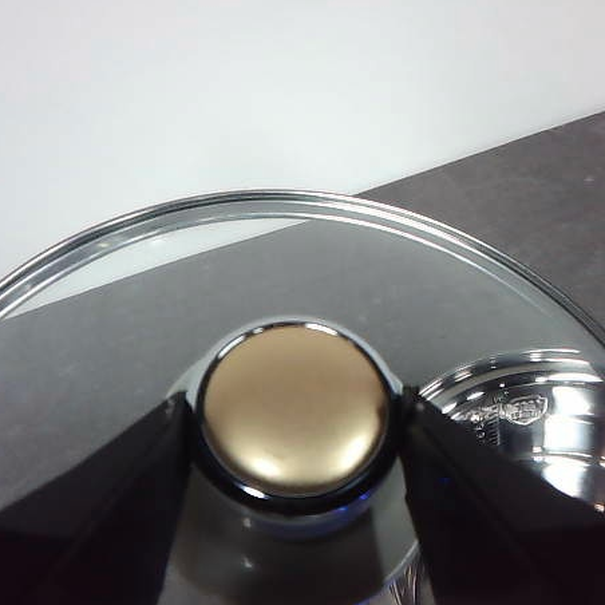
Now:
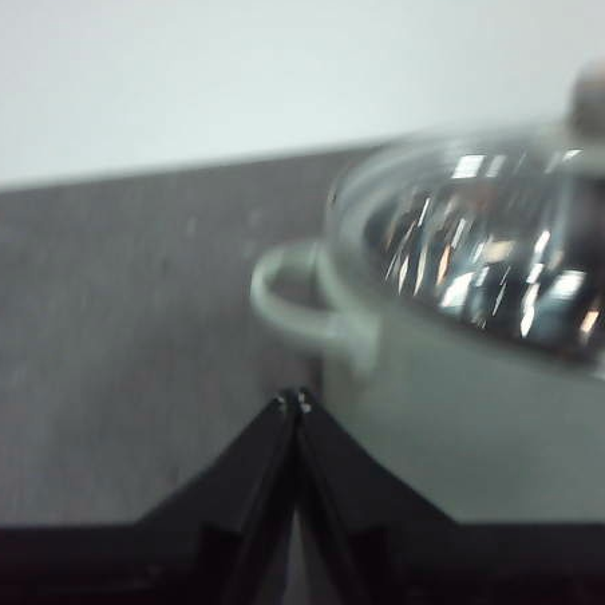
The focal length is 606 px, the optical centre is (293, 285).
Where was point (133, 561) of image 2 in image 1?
on the gripper
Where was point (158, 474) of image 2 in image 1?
out of view
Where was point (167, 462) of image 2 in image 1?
out of view
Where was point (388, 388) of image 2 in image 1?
out of view
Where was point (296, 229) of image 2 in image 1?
hidden
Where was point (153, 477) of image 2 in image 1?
out of view
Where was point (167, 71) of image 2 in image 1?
[194, 183]
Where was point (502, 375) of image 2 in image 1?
out of view
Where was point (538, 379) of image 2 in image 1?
out of view
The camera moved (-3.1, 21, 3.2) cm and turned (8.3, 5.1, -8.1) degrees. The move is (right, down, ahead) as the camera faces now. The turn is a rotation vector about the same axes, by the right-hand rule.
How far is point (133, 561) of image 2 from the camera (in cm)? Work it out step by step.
Same point in image 1: it moves with the camera, so can't triangulate
Depth ≈ 5.4 cm
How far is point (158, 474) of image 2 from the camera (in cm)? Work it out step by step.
Same point in image 1: out of view, so can't triangulate
Depth ≈ 32.5 cm
